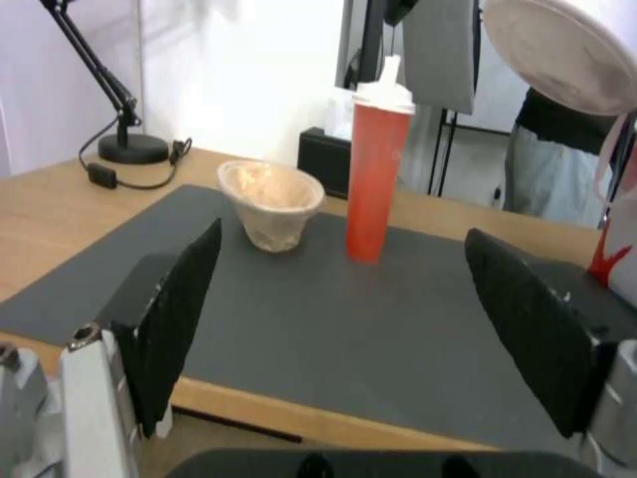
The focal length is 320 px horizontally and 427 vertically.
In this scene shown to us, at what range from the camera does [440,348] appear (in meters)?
0.342

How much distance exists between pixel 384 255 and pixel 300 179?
6.47 inches

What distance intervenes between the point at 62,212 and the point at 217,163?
0.380 metres

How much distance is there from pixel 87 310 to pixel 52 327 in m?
0.029

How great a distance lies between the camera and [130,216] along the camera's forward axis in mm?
492

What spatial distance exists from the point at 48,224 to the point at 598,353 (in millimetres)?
568

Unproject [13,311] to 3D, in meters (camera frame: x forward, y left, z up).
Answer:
(0.289, 0.278, -0.051)

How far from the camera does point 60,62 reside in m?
0.876

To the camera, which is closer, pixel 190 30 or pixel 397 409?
pixel 397 409

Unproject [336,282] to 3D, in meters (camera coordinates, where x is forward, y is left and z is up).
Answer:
(0.421, -0.023, -0.044)

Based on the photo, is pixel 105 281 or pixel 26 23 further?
pixel 26 23

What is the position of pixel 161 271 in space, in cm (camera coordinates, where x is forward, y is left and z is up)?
(9.6, 4.7, -0.8)

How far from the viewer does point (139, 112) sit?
0.900 metres

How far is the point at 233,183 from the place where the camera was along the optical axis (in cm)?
50.7

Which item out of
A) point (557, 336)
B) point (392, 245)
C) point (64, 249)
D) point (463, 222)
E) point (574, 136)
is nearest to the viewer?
point (557, 336)

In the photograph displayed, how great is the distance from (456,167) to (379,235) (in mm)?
3086

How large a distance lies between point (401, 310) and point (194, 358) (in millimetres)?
237

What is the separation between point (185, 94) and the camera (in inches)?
35.01

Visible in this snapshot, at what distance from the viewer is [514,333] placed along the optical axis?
103 mm

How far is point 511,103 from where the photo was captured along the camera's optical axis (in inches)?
116.07

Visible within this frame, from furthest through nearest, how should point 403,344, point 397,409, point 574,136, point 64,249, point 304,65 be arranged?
point 574,136, point 304,65, point 64,249, point 403,344, point 397,409

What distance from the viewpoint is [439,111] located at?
3183 millimetres

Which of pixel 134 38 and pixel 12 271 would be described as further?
pixel 134 38
